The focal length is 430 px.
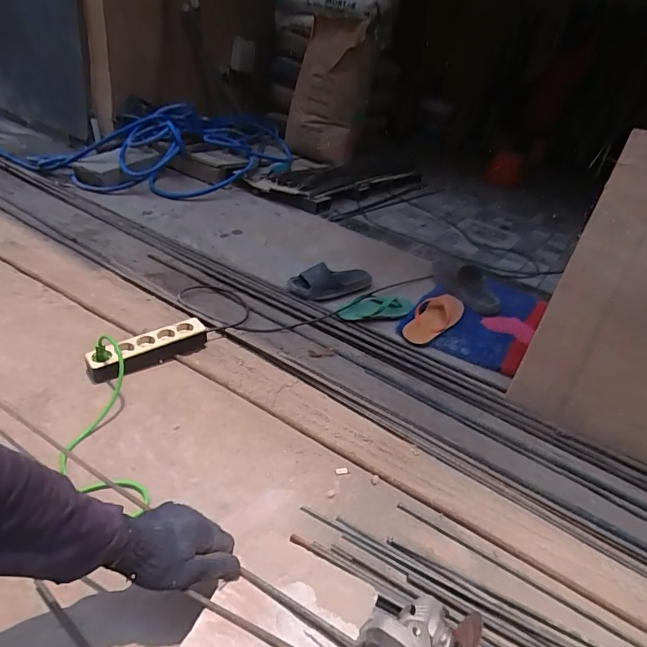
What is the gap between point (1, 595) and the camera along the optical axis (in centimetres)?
54.4

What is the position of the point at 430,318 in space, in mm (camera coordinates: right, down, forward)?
(306, -15, 1233)

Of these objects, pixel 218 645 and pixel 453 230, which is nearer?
pixel 218 645

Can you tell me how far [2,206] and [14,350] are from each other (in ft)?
3.504

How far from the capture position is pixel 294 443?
814 millimetres

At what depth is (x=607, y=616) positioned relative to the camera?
629 mm

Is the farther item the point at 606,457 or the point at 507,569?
the point at 606,457

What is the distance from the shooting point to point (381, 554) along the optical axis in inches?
25.58

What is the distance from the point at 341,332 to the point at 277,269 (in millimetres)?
427

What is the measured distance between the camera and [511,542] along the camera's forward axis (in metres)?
0.709

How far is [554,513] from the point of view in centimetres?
76.4

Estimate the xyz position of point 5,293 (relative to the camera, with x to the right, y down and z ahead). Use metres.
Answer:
(-0.832, -0.077, 1.136)

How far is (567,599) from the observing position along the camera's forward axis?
2.100 ft

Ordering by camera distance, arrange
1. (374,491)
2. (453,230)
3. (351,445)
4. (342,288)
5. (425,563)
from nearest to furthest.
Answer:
(425,563), (374,491), (351,445), (342,288), (453,230)

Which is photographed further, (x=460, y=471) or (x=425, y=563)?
(x=460, y=471)

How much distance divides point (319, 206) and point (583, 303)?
1132 millimetres

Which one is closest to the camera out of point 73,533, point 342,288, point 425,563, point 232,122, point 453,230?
point 73,533

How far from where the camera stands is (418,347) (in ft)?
3.771

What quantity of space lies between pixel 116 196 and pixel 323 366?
143.4 cm

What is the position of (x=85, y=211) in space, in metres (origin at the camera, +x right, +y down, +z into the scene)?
(-0.955, -0.451, 1.744)

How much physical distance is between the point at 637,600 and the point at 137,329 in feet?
3.600

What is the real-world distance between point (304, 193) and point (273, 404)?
46.30 inches

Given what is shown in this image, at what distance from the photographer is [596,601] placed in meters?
0.647
